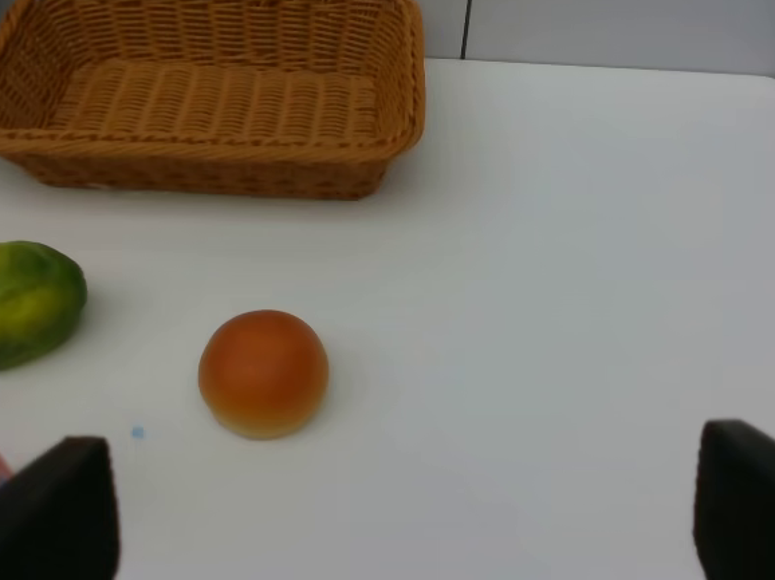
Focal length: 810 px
the green fruit side-to-side offset = left: 18.5 cm
